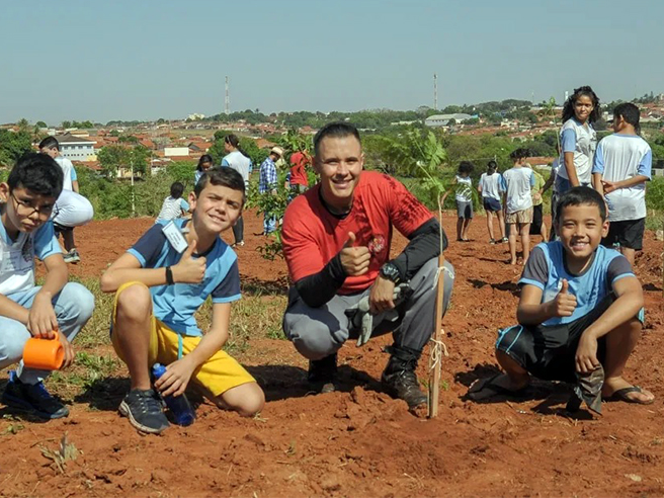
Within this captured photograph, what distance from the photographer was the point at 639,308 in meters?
4.07

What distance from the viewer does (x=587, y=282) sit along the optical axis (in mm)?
4353

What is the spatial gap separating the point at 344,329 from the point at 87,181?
32141mm

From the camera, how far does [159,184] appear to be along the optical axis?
23.5 meters

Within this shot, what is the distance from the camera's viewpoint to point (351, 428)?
3.89 m

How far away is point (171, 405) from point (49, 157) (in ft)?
4.64

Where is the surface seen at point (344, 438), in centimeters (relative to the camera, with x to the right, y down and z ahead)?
(6, 85, 374)

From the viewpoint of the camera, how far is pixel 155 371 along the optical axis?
4.09 meters

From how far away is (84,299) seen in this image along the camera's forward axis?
4123 millimetres

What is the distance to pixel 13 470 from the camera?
3297 mm

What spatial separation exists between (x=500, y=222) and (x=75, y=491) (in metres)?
12.4

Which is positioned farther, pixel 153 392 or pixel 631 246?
pixel 631 246

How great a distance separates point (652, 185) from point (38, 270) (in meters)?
23.6

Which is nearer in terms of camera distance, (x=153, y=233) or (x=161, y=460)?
(x=161, y=460)

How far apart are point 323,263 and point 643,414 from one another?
1.78 metres

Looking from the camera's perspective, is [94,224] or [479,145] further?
[479,145]

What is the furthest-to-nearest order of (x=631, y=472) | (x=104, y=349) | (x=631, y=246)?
(x=631, y=246)
(x=104, y=349)
(x=631, y=472)

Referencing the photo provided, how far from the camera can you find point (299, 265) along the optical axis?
429cm

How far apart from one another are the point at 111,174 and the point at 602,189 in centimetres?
3626

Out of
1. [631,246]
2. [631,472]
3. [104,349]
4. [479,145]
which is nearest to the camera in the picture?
[631,472]

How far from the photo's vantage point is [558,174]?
24.5ft

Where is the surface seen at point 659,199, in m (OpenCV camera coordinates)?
(9.57, -1.44, 24.60)

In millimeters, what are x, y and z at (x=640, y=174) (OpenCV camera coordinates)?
(2639, -637, 7201)
